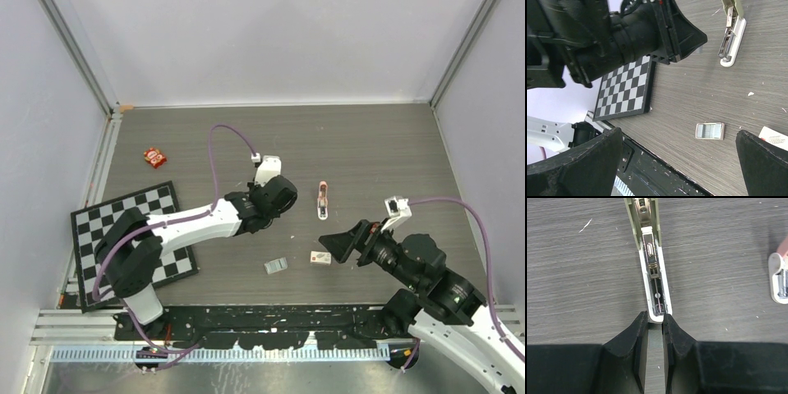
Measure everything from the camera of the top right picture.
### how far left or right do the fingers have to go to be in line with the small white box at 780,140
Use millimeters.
144 mm right

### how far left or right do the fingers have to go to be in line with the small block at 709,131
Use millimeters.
55 mm right

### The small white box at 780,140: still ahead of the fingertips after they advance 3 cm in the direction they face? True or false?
true

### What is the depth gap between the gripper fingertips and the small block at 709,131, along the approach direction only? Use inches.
roughly 5.0 in

